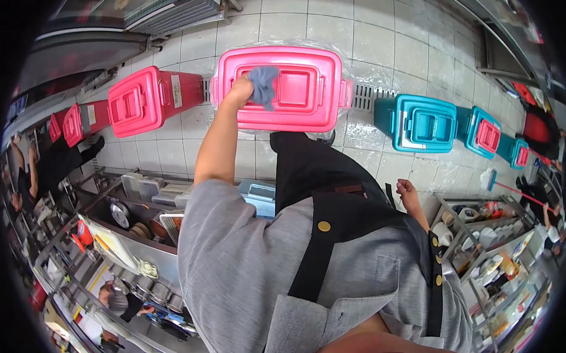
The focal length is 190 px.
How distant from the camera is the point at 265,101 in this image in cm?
50.3

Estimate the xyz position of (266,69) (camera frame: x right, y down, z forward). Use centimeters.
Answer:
(-4.7, -28.3, 44.2)

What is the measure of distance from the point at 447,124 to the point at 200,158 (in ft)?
3.55

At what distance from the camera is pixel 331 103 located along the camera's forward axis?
61.9 centimetres

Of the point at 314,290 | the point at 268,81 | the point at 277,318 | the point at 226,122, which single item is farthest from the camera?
the point at 268,81

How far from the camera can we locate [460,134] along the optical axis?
0.72 meters

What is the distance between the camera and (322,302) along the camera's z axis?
150 millimetres

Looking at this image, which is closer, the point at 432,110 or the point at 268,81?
the point at 268,81

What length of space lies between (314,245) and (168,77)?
0.96m

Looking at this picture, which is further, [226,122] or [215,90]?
[215,90]

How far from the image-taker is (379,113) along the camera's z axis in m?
1.03

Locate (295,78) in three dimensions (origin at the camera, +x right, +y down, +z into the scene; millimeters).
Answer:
(42, -351, 610)

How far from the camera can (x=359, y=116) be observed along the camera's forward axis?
1.14m

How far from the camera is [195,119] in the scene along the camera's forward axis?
1.23 m

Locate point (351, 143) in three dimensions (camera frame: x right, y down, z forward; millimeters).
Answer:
(465, -227, 1219)

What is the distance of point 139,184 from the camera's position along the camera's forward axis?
3.978 ft

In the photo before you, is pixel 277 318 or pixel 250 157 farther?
pixel 250 157

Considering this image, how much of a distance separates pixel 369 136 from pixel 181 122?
4.519 ft

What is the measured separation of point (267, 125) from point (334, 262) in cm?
60.1

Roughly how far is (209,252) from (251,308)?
72mm

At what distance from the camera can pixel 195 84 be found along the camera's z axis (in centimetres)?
108.1

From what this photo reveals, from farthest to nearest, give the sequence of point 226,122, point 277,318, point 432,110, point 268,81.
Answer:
point 432,110 → point 268,81 → point 226,122 → point 277,318

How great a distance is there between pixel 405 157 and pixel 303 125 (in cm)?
99.2
